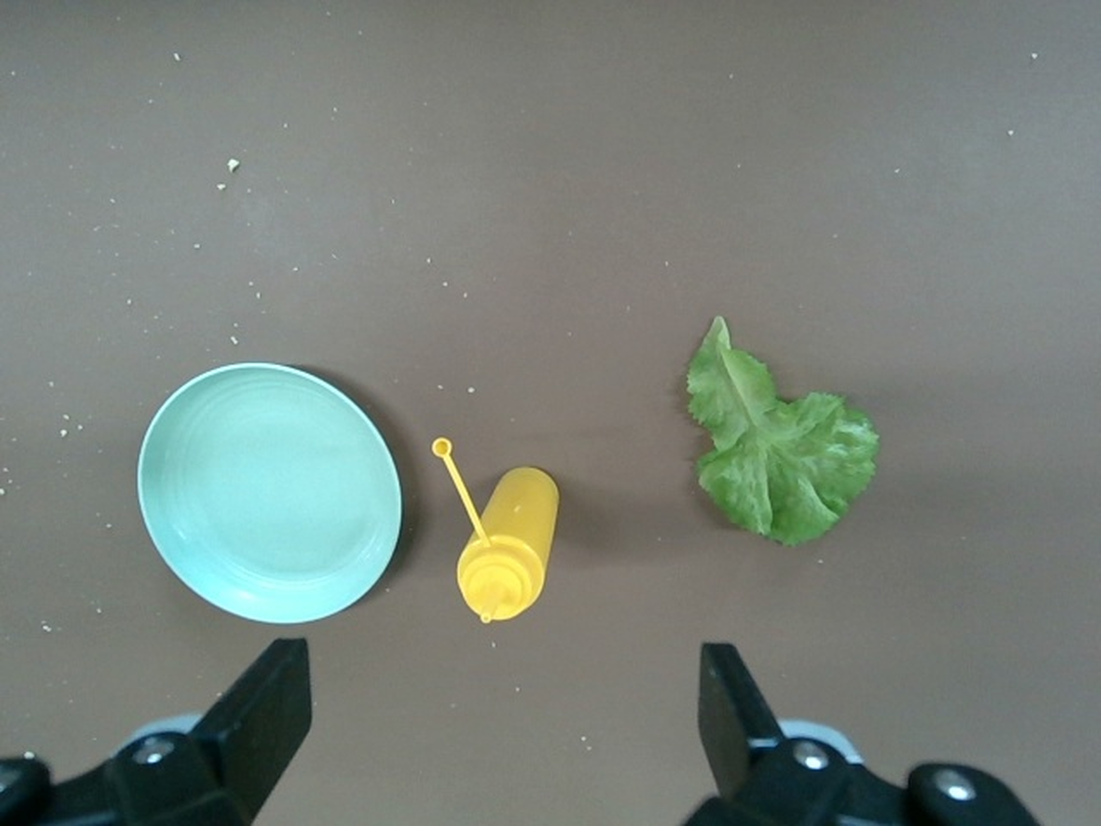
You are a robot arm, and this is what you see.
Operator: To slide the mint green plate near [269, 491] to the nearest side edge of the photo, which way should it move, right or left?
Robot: left
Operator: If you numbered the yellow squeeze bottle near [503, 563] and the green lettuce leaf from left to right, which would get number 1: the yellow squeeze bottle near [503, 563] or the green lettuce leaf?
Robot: the yellow squeeze bottle
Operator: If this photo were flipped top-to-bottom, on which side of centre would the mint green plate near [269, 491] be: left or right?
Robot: left
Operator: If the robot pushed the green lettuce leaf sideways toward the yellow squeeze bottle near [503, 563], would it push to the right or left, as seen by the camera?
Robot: left
